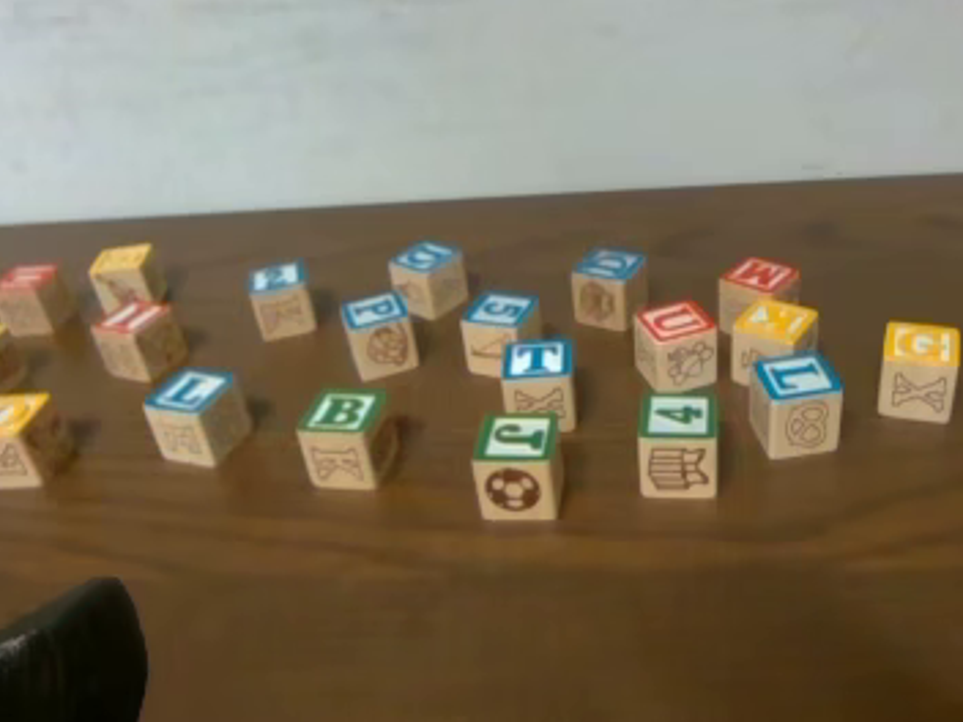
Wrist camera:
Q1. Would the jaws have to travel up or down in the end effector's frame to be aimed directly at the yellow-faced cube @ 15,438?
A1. It's down in the gripper's frame.

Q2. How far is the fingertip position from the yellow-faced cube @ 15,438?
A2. Around 36.7 cm to the yellow-faced cube @ 15,438.

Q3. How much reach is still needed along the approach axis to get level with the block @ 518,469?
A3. Roughly 21.1 cm ahead of the tips.

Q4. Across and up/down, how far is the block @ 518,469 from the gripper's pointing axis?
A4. Move 2.2 cm to the left and 11.6 cm down.

